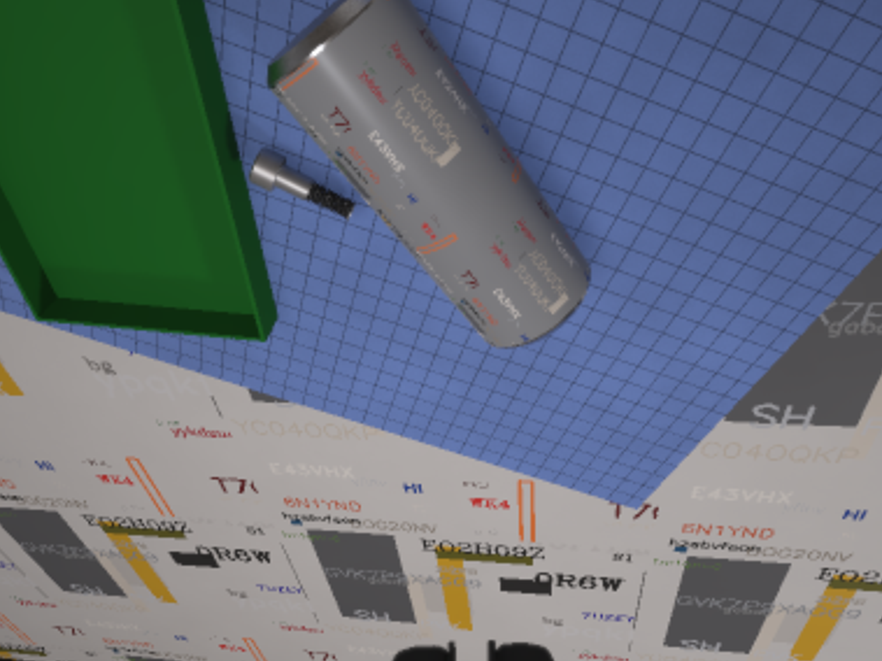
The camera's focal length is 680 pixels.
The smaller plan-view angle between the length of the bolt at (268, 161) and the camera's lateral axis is 26°.
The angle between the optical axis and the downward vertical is 42°.
